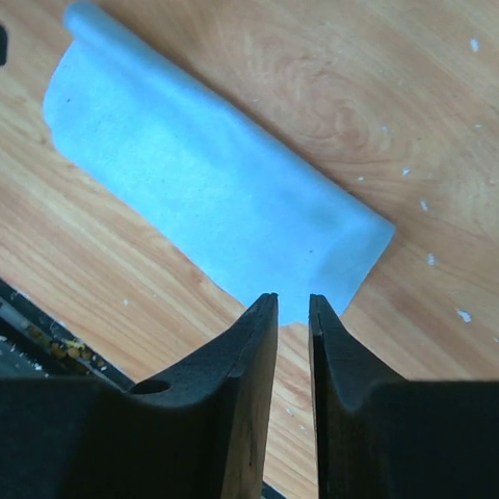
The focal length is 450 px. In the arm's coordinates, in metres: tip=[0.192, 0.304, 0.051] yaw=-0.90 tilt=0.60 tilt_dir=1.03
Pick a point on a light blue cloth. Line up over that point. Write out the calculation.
Light blue cloth: pixel (279, 234)
Going straight down, the gripper lands at: (313, 272)
Gap right in the picture ≈ -0.014 m
Gap up in the picture ≈ 0.016 m
Picture right, in the arm's axes = (cos(yaw), sin(yaw)) = (cos(-0.90), sin(-0.90)) = (0.622, -0.783)
Picture up, in the arm's axes = (-sin(yaw), cos(yaw)) = (0.783, 0.622)
Move = gap right · picture right + gap up · picture up = -0.014 · (0.622, -0.783) + 0.016 · (0.783, 0.622) = (0.004, 0.021) m
New position = tip + move = (0.192, 0.304) + (0.004, 0.021) = (0.196, 0.325) m
Distance to move = √(0.004² + 0.021²) = 0.021 m
Lined up before moving (within 0.02 m)? 0.021 ≥ 0.02, so no
